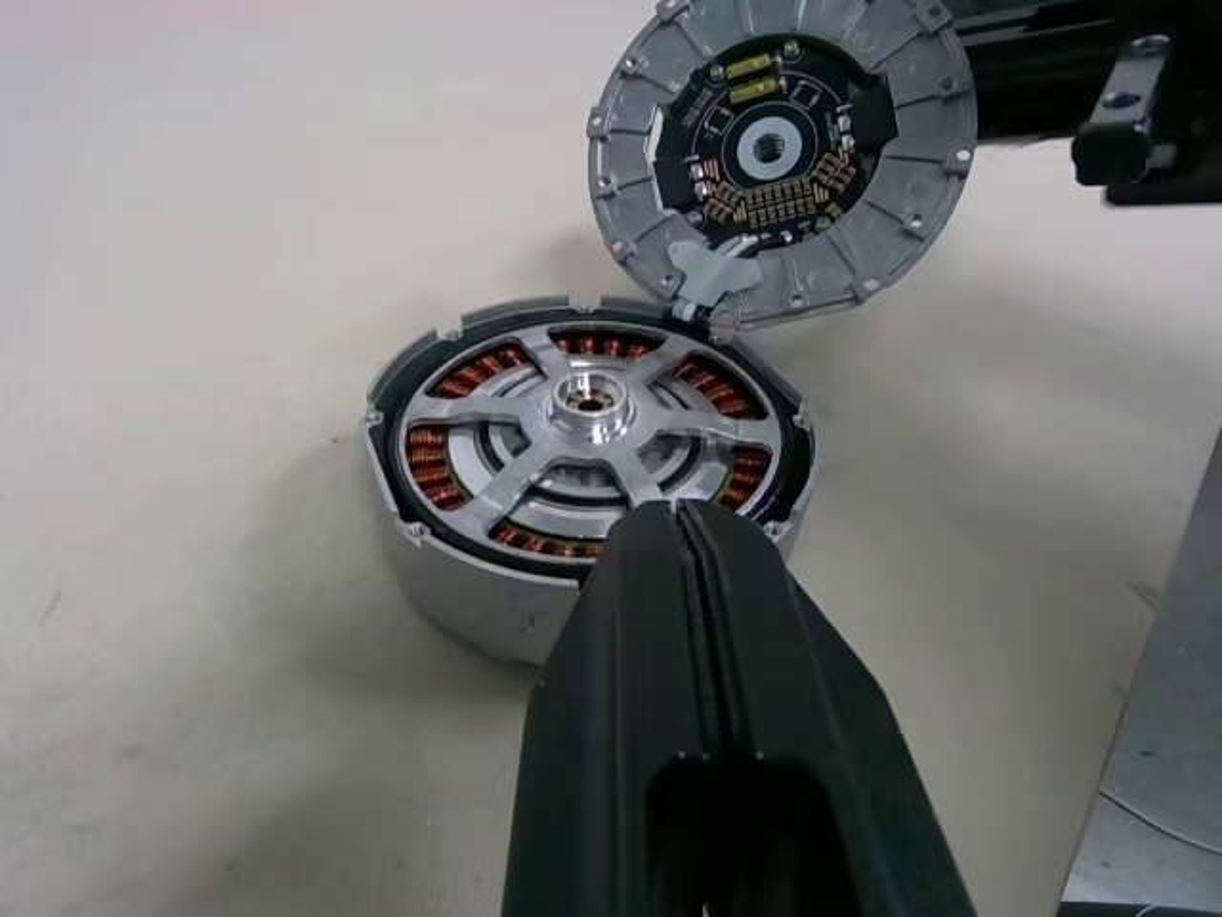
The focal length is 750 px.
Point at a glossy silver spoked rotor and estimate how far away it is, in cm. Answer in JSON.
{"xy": [583, 430], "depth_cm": 14.9}
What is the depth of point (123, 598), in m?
0.144
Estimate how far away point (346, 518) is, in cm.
16.4
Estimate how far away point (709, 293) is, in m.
0.175
